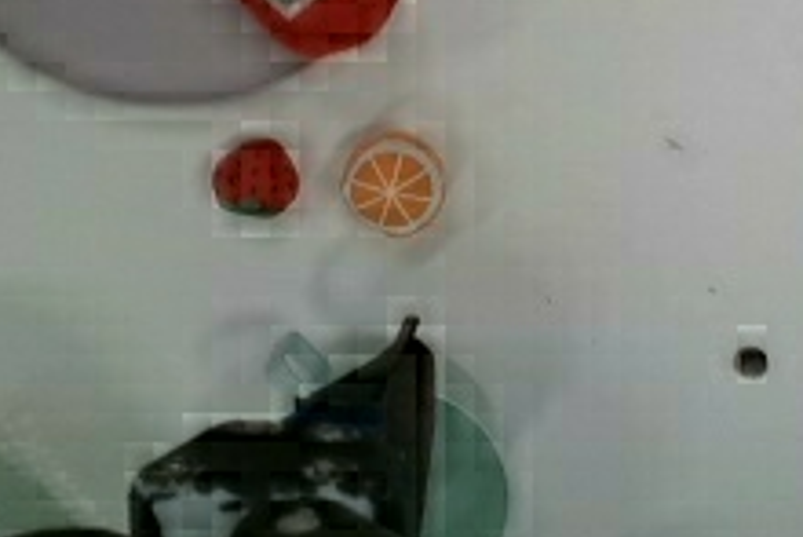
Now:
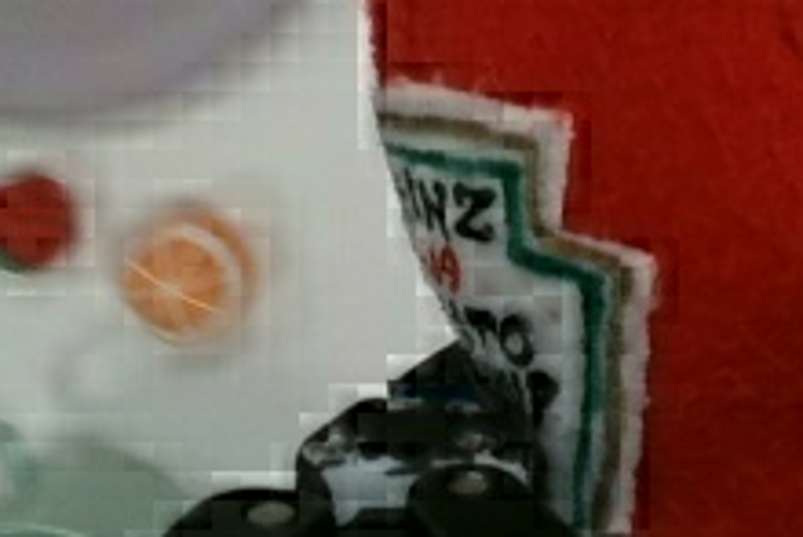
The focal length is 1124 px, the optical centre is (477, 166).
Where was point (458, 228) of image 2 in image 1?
moved
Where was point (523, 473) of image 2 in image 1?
on the gripper
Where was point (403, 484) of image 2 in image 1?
on the gripper
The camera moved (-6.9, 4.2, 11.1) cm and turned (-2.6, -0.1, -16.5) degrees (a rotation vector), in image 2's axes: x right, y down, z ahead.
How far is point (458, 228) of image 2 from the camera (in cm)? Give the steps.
Match in image 1: it moved, so can't triangulate
Estimated depth: about 13.1 cm
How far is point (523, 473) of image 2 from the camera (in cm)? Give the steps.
Match in image 1: it moves with the camera, so can't triangulate
Estimated depth: about 11.6 cm
